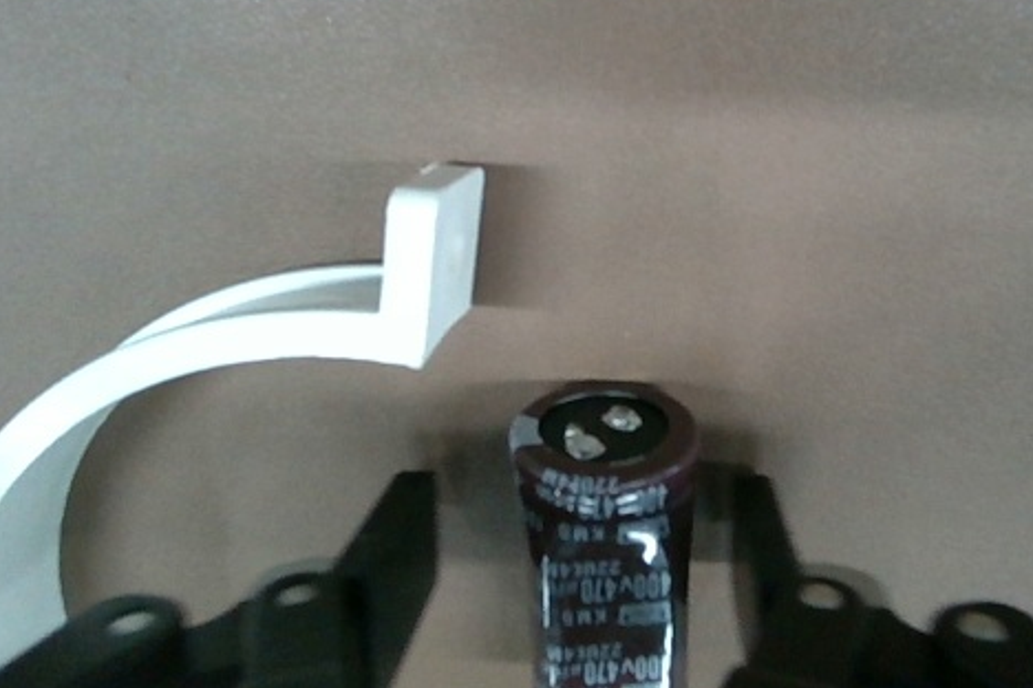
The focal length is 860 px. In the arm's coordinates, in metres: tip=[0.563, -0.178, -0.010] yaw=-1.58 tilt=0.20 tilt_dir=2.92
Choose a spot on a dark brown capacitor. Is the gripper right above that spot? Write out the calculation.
Dark brown capacitor: at (605, 534)
Where the gripper would land: (580, 546)
Offset right in the image ≈ 0.008 m
Offset up in the image ≈ 0.025 m
Image right, in the arm's axes = (cos(yaw), sin(yaw)) = (cos(-1.58), sin(-1.58)) = (-0.009, -1.000)
Image up, in the arm's axes = (-sin(yaw), cos(yaw)) = (1.000, -0.009)
Move = offset right * image right + offset up * image up = 0.008 * (-0.009, -1.000) + 0.025 * (1.000, -0.009) = (0.025, -0.008) m
New position = tip + move = (0.563, -0.178) + (0.025, -0.008) = (0.588, -0.186) m
Length of the move = sqrt(0.025^2 + (-0.008)^2) = 0.026 m
Lined up (within 0.02 m)? 0.026 >= 0.02, so no
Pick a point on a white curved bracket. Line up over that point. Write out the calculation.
White curved bracket: at (208, 347)
Where the gripper would land: (580, 546)
Offset right in the image ≈ -0.049 m
Offset up in the image ≈ 0.054 m
Image right, in the arm's axes = (cos(yaw), sin(yaw)) = (cos(-1.58), sin(-1.58)) = (-0.009, -1.000)
Image up, in the arm's axes = (-sin(yaw), cos(yaw)) = (1.000, -0.009)
Move = offset right * image right + offset up * image up = -0.049 * (-0.009, -1.000) + 0.054 * (1.000, -0.009) = (0.054, 0.049) m
New position = tip + move = (0.563, -0.178) + (0.054, 0.049) = (0.617, -0.129) m
Length of the move = sqrt(0.054^2 + 0.049^2) = 0.073 m
Lined up to begin with (within 0.02 m)? 0.073 >= 0.02, so no
